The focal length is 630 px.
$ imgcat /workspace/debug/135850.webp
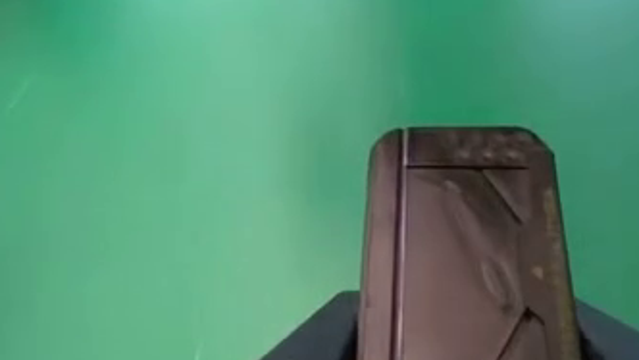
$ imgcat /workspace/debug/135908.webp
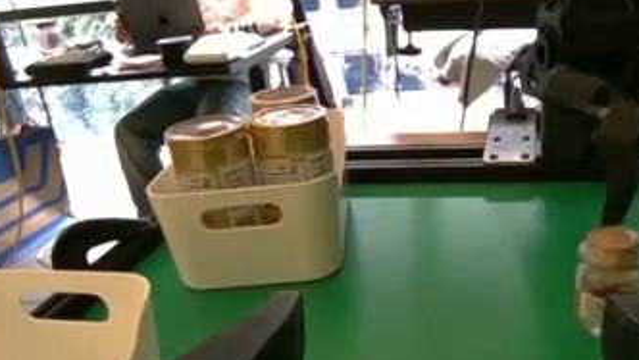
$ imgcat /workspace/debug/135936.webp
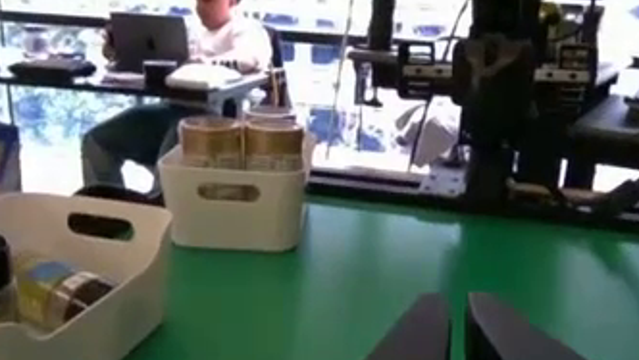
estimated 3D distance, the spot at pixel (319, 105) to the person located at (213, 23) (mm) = 801
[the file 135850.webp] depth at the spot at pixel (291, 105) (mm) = 242
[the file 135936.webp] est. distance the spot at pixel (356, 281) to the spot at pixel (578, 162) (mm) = 609
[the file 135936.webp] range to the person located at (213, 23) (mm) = 2835
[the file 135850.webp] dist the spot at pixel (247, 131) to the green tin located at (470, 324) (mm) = 166
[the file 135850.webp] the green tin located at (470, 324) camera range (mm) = 82
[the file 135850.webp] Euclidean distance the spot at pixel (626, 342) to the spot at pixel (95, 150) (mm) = 206
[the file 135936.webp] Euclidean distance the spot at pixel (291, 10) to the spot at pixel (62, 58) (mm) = 1351
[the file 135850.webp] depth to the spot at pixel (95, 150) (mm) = 240
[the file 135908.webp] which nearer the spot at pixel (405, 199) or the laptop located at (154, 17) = spot at pixel (405, 199)
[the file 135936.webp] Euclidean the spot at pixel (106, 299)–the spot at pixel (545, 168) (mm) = 822
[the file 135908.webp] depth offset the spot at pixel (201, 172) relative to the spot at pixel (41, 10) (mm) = -3046
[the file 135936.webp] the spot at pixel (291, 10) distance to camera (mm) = 3404
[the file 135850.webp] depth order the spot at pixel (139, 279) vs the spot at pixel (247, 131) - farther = spot at pixel (247, 131)
